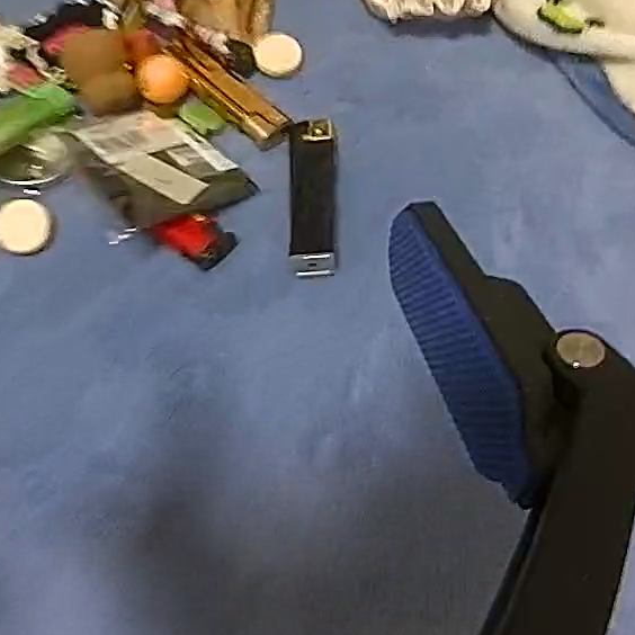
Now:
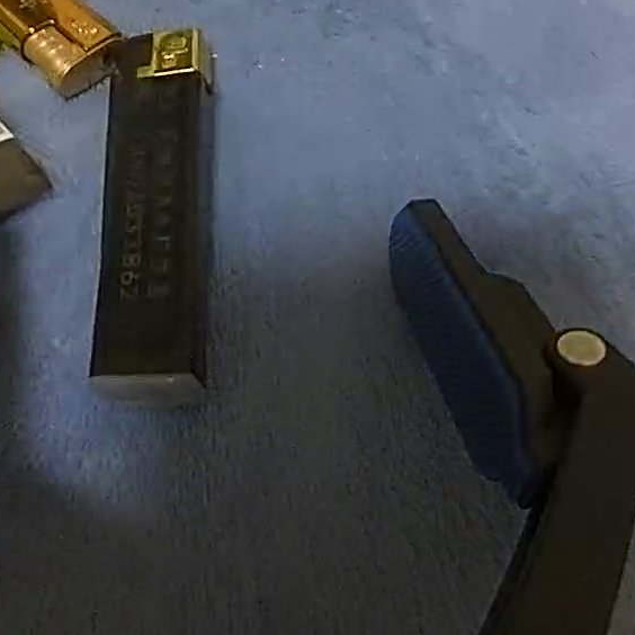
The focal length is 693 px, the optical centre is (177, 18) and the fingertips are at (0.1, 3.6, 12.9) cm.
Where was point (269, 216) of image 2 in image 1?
[367, 210]
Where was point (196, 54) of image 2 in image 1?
[331, 130]
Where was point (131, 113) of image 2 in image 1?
[299, 156]
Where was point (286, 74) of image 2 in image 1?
[376, 143]
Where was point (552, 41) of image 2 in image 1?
[508, 131]
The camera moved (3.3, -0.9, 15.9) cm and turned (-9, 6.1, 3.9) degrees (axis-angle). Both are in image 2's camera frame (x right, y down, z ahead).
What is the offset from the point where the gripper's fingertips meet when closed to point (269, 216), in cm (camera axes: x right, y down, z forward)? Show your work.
Match in image 1: (367, 210)
Lens distortion: too large to triangulate
Depth ≈ 12.5 cm
Right of the camera = (x − centre x) × depth ÷ focal length = (269 − 177) × 12.5 ÷ 693 = 1.7 cm
Down from the camera = (y − centre y) × depth ÷ focal length = (216 − 18) × 12.5 ÷ 693 = 3.6 cm
From the fingertips = (right, down, depth) − fingertips = (1.7, 3.6, 12.5) − (0.1, 3.6, 12.9) = (1.6, 0.0, -0.4) cm
Between the fingers? yes
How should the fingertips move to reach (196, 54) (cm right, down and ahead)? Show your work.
Match in image 1: (331, 130)
Lens distortion: too large to triangulate
Depth ≈ 14.3 cm
Right of the camera = (x − centre x) × depth ÷ focal length = (196 − 177) × 14.3 ÷ 693 = 0.4 cm
Down from the camera = (y − centre y) × depth ÷ focal length = (54 − 18) × 14.3 ÷ 693 = 0.7 cm
From the fingertips = (right, down, depth) − fingertips = (0.4, 0.7, 14.3) − (0.1, 3.6, 12.9) = (0.3, -2.9, 1.4) cm
Between the fingers? no
